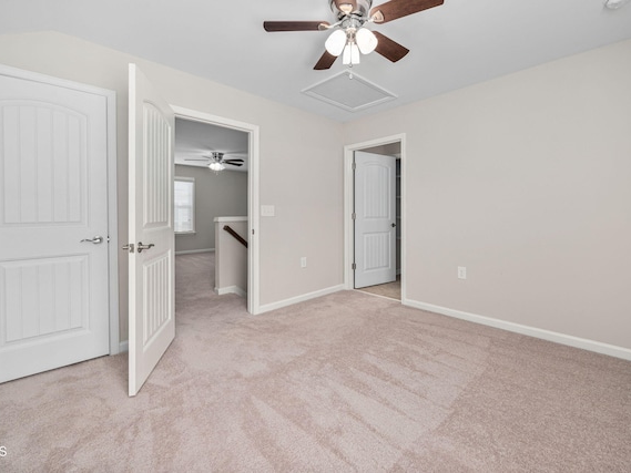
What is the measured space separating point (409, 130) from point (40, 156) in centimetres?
330

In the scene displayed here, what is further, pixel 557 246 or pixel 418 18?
pixel 557 246

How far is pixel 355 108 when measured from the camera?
3.45 meters

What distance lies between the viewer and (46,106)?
1974 millimetres

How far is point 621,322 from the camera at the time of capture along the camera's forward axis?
210 cm

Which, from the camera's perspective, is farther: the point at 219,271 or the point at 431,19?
the point at 219,271

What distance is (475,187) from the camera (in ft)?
9.33

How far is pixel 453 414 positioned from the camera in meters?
1.53

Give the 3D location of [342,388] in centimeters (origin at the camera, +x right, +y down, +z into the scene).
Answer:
(17, 94, 178)

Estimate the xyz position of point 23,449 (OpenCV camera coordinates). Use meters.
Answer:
(-1.30, 0.95, 1.33)

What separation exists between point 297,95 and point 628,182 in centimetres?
295

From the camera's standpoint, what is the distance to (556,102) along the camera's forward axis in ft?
7.68

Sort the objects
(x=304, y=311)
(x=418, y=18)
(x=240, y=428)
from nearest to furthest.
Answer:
(x=240, y=428), (x=418, y=18), (x=304, y=311)

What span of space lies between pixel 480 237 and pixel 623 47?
173 centimetres

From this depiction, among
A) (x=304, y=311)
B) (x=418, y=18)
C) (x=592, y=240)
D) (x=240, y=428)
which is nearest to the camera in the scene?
(x=240, y=428)

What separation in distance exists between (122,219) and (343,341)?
2020 mm

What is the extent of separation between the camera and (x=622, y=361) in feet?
6.71

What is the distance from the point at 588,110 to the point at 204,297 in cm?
436

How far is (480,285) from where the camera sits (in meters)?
2.82

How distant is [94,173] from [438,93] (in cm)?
323

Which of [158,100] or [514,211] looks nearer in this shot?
[158,100]

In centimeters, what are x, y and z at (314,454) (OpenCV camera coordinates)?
(0, 98, 128)

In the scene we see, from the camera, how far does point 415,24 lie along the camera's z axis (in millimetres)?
1915
